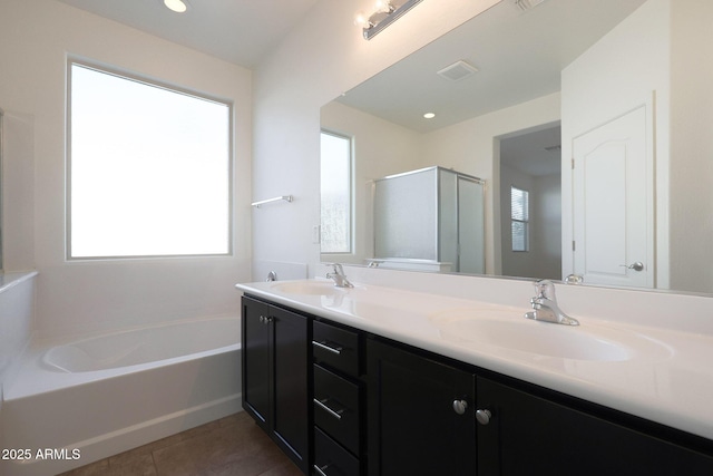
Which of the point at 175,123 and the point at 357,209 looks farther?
the point at 175,123

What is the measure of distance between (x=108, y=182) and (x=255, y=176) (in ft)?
3.64

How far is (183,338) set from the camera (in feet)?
8.21

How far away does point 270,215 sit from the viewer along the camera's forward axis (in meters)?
2.68

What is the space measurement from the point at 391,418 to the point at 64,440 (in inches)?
63.6

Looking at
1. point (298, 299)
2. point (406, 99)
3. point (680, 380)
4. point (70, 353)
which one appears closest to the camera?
point (680, 380)

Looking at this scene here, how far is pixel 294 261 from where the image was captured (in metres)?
2.34

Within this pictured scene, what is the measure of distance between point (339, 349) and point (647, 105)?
3.76 ft

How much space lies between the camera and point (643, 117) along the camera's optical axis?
0.85 metres

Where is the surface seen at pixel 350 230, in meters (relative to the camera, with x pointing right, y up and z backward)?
(-0.04, 0.05, -1.89)

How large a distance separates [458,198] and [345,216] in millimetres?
751

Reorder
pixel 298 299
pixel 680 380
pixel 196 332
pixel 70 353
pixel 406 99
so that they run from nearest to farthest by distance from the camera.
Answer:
pixel 680 380
pixel 298 299
pixel 406 99
pixel 70 353
pixel 196 332

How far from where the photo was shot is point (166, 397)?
1.70 metres

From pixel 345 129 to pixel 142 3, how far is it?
172 centimetres

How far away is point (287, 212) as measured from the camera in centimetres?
243

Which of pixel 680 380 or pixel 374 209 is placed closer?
pixel 680 380

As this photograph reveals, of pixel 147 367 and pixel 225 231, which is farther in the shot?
pixel 225 231

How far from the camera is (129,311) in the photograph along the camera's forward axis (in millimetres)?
2365

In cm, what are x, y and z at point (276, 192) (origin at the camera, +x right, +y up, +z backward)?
(-67, 38, -259)

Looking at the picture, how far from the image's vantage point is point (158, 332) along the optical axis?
94.9 inches

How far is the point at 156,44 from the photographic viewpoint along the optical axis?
2482mm

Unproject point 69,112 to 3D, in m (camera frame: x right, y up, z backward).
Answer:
(-2.04, 0.90, -2.19)

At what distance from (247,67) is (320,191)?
5.77ft
